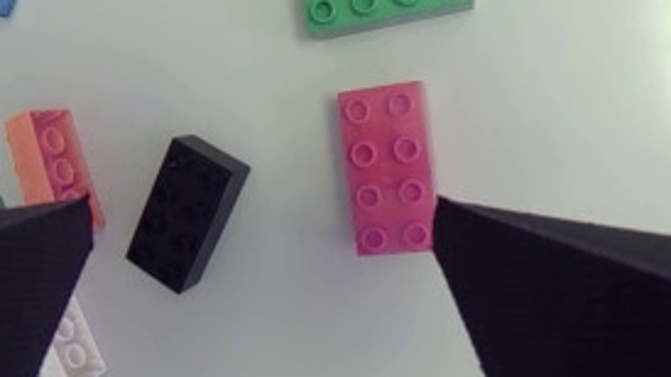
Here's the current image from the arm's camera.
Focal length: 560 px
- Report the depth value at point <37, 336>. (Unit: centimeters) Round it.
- 9 cm, roughly.
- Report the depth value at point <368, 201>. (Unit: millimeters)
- Roughly 207 mm from the viewpoint.
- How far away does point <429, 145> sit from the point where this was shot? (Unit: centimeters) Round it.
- Its depth is about 21 cm.
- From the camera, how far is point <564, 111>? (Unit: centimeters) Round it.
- About 20 cm from the camera.
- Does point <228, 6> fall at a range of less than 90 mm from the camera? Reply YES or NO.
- NO.
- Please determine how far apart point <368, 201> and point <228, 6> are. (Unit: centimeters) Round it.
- Somewhere around 10 cm.
